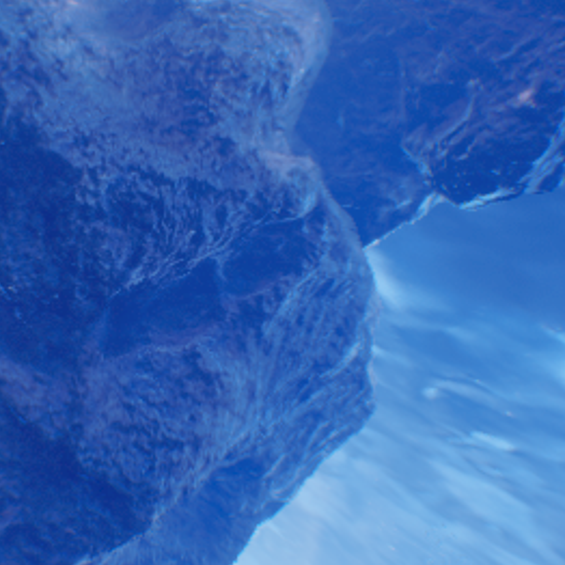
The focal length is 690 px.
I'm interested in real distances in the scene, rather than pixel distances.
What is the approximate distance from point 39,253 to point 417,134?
4683 mm

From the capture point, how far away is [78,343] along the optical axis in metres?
6.77

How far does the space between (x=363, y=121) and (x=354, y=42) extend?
41.5 inches

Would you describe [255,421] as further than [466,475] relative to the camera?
No

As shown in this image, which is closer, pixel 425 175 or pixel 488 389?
pixel 425 175

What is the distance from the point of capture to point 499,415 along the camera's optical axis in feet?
50.5

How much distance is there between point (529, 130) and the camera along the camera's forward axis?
7.58m

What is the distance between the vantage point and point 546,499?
16120 mm

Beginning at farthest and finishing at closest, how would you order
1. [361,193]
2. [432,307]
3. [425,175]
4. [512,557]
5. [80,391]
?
[512,557]
[432,307]
[361,193]
[425,175]
[80,391]

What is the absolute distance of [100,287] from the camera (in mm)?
6714

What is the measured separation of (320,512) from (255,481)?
1668 cm

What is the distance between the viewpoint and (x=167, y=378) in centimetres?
737

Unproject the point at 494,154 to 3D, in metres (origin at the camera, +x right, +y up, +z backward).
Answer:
(2.11, 1.35, -7.76)

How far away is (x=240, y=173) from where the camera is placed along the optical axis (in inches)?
294

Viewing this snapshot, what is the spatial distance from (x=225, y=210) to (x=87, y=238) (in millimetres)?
1597

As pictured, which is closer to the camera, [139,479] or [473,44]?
[139,479]

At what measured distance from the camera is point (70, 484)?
665cm

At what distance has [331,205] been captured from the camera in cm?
859

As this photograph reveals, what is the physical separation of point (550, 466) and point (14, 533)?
38.9 feet

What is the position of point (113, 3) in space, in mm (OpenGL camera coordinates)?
(-1968, 3211, -7628)

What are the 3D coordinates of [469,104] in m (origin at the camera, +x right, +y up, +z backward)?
(1.92, 1.94, -8.02)

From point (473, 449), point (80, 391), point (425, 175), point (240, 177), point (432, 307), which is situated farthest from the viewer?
point (473, 449)

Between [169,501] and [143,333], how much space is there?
1.85m
